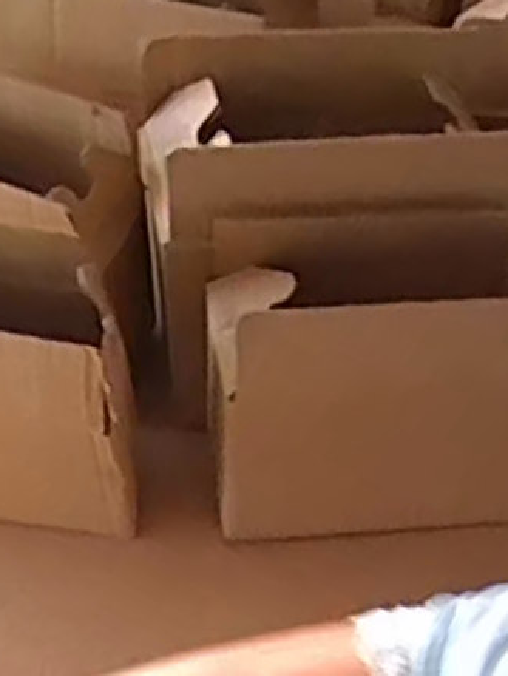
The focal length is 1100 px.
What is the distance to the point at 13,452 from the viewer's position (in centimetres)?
64.5

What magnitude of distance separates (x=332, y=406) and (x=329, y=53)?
0.25 meters

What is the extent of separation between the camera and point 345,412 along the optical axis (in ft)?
2.05

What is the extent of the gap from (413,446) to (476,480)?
0.194 feet

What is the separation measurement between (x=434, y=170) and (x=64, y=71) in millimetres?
305

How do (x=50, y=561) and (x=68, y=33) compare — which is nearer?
(x=50, y=561)

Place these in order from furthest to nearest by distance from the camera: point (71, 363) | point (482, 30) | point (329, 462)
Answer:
point (482, 30) → point (329, 462) → point (71, 363)

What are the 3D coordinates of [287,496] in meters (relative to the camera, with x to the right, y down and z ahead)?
(0.021, 0.099, 0.676)

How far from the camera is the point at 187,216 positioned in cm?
66.2

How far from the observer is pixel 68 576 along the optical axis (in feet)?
2.31

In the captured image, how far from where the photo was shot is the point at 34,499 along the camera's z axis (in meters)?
0.68

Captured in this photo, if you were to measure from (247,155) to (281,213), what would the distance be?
0.149 feet

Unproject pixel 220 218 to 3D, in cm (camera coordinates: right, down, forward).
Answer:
(-2.0, -7.1, 67.1)

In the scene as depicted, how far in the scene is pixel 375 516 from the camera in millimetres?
691

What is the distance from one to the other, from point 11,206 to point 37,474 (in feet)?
0.53

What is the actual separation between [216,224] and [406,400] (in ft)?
0.50

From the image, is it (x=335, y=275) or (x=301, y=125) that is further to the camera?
(x=301, y=125)

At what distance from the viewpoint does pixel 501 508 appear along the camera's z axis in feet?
2.29

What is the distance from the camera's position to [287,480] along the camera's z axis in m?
0.67

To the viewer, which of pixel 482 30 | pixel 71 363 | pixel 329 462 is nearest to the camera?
pixel 71 363

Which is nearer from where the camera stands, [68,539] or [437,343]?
[437,343]

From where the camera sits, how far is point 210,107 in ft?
2.31

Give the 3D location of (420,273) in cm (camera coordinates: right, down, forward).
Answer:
(10.3, -3.9, 68.1)
